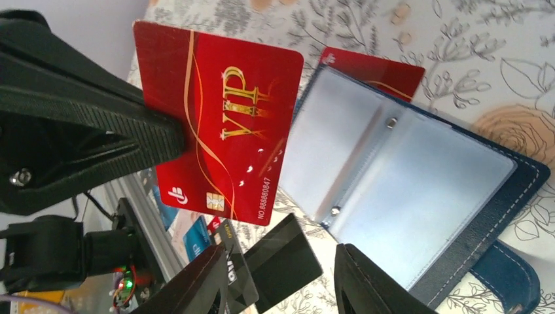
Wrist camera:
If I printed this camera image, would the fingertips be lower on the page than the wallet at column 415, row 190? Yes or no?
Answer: Yes.
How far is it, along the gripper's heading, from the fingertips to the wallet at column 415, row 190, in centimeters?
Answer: 6.8 cm in the pointing direction.
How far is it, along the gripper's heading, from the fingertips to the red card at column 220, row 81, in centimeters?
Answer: 2.3 cm in the pointing direction.
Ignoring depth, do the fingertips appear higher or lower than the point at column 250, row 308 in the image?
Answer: The fingertips are higher in the image.
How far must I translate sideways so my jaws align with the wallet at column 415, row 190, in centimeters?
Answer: Best guess: 7.4 cm right.
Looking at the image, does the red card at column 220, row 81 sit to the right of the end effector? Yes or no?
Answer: no
